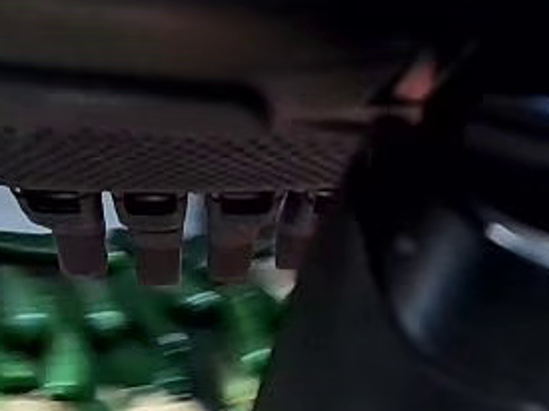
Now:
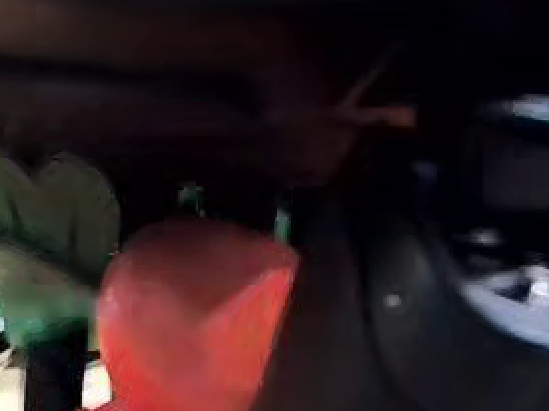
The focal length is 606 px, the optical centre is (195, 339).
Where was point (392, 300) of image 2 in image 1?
on the gripper
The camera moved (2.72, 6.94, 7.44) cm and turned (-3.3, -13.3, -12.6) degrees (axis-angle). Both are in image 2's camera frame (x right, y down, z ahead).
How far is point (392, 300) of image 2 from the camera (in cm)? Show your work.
In image 1: it moves with the camera, so can't triangulate
Depth ≈ 4.7 cm
